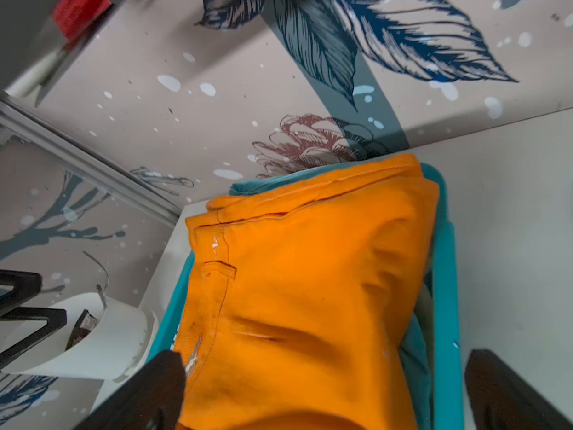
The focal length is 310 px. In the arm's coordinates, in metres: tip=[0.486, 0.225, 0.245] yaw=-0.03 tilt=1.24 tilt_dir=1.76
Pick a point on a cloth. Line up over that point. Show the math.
Cloth: pixel (312, 252)
Going straight down, the gripper lands at: (449, 421)
Gap right in the picture ≈ -0.076 m
Gap up in the picture ≈ 0.110 m
Picture right, in the arm's axes = (cos(yaw), sin(yaw)) = (cos(-0.03), sin(-0.03)) = (1.000, -0.030)
Picture up, in the arm's axes = (-sin(yaw), cos(yaw)) = (0.030, 1.000)
Move = gap right · picture right + gap up · picture up = -0.076 · (1.000, -0.030) + 0.110 · (0.030, 1.000) = (-0.073, 0.112) m
Target = tip + move = (0.486, 0.225) + (-0.073, 0.112) = (0.413, 0.337) m
Length of the move = √((-0.073)² + 0.112²) = 0.134 m
Lined up to begin with (within 0.02 m)? 0.134 ≥ 0.02, so no
